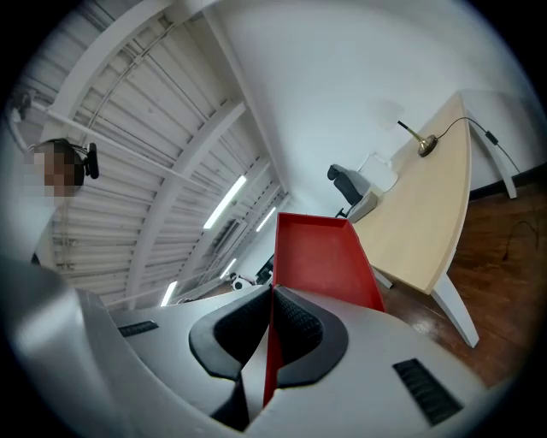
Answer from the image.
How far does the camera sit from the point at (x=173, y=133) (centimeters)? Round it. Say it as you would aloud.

One hundred thirty-six centimetres

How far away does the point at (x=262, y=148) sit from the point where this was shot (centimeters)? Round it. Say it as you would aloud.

Two hundred eighty-seven centimetres

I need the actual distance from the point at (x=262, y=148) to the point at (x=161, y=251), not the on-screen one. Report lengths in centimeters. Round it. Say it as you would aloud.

Three hundred fifty centimetres

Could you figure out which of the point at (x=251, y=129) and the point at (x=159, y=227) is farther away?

The point at (x=251, y=129)

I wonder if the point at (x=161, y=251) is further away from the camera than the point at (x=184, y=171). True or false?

True

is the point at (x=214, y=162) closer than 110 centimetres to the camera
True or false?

False

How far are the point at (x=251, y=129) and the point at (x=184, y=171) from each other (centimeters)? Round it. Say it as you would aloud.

One hundred fifty-five centimetres

